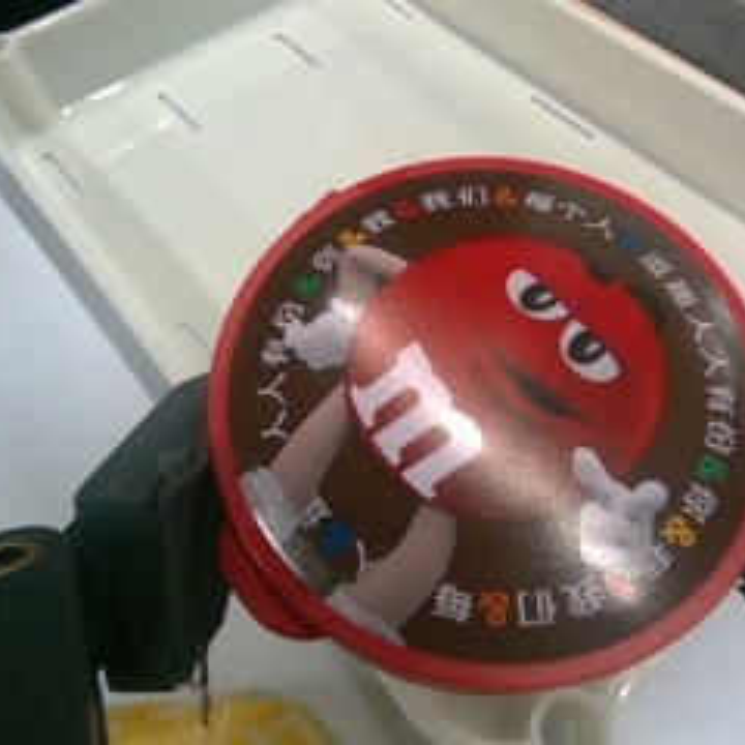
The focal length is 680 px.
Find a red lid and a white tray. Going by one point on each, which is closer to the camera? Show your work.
Red lid: pixel (498, 436), depth ≈ 7.7 cm
White tray: pixel (175, 116), depth ≈ 29.2 cm
Comparison: 7.7 < 29.2
Closer to the camera: red lid
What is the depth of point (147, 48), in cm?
30.3
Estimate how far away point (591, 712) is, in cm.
13.9
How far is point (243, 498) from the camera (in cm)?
7.4
